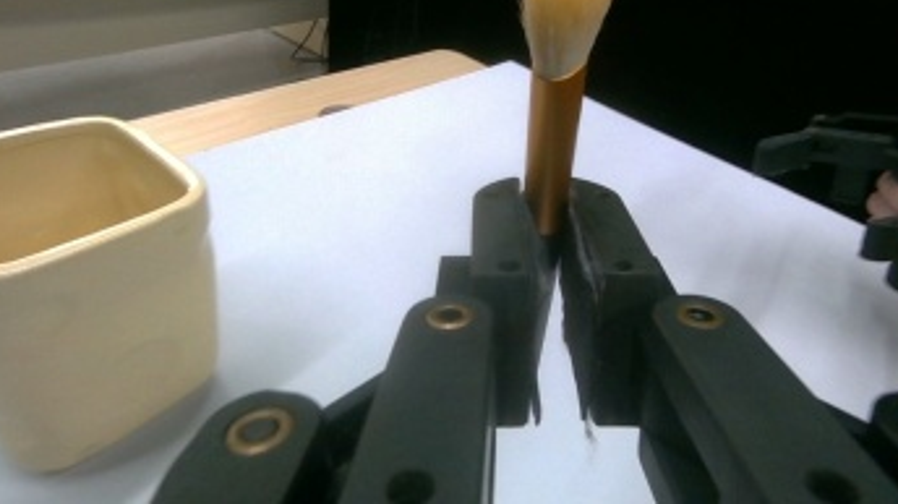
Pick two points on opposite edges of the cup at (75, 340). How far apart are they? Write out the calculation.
True span ≈ 13.8 cm
Endpoints: (75, 118), (75, 463)
Span in the image = 463 − 118 = 345 px
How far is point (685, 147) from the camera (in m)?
0.607
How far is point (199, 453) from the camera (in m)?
0.051
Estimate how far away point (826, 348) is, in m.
0.384
